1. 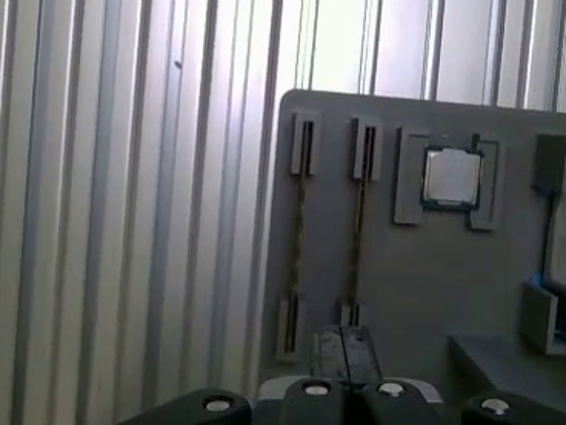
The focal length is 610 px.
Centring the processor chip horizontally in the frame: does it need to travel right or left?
left
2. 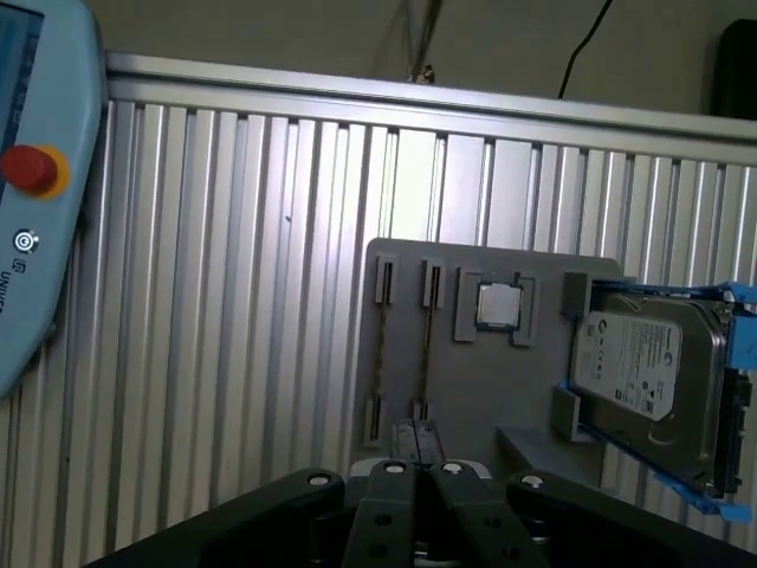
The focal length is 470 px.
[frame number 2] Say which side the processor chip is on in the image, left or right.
right
